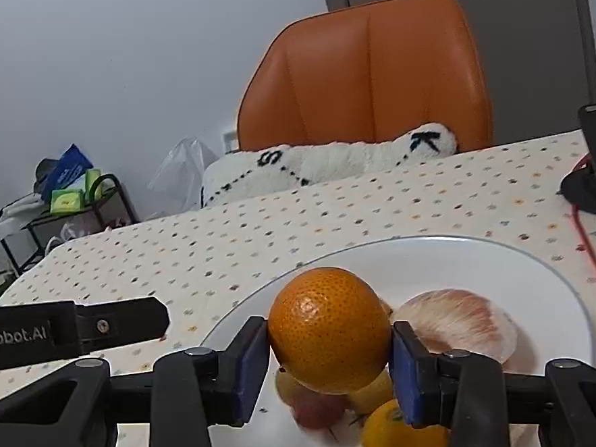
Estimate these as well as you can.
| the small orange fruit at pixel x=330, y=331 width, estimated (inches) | 1.3 |
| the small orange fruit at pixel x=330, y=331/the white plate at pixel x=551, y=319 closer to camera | small orange fruit |
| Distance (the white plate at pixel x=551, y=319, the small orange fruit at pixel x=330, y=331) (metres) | 0.155 |
